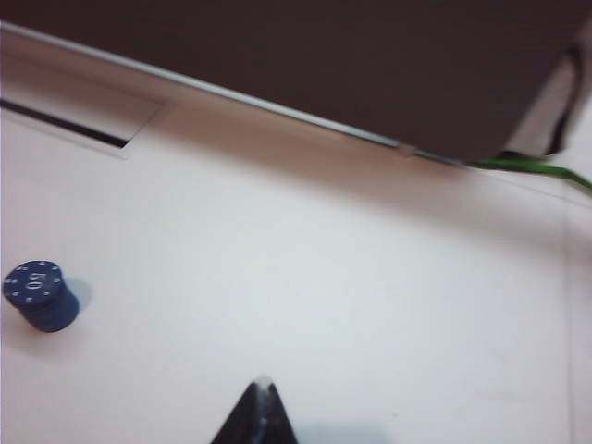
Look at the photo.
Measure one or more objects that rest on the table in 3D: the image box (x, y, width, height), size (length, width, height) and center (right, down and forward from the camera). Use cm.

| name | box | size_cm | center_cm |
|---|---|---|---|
| blue cylindrical weight | [3, 261, 76, 71] | [4.4, 3.9, 5.3] | [-20.9, 6.6, 35.7] |

